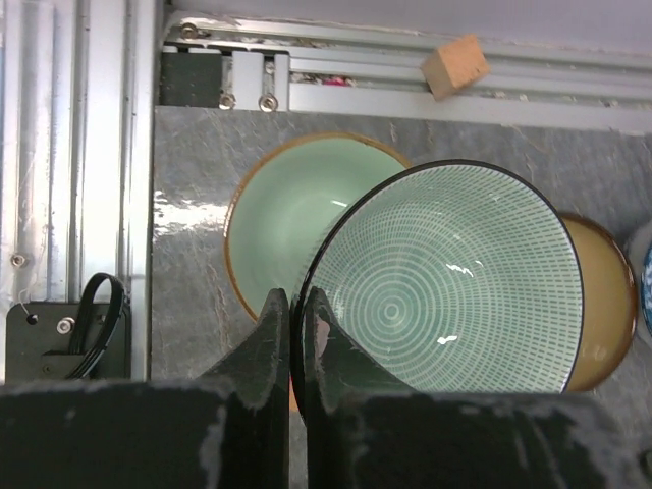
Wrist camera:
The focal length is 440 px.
Give me the range from the camera to the surface at (x=485, y=450). Round it.
3 centimeters.

So how far away from us is the surface at (x=268, y=215) in this picture? Round it.
25 centimeters.

Please report the distance between the lens and the surface at (x=471, y=183). Round it.
15 centimeters.

Depth estimate for the surface at (x=62, y=218), please. Round it.
27 centimeters.

Now find how far the surface at (x=619, y=77) is from the surface at (x=210, y=126). Round it.
33 centimeters.

Let me know the depth of the surface at (x=376, y=181). Round it.
26 centimeters.

the depth at the surface at (x=210, y=126)? Round it.
29 centimeters.

distance from camera to the surface at (x=619, y=77)? Round it.
37 centimeters.

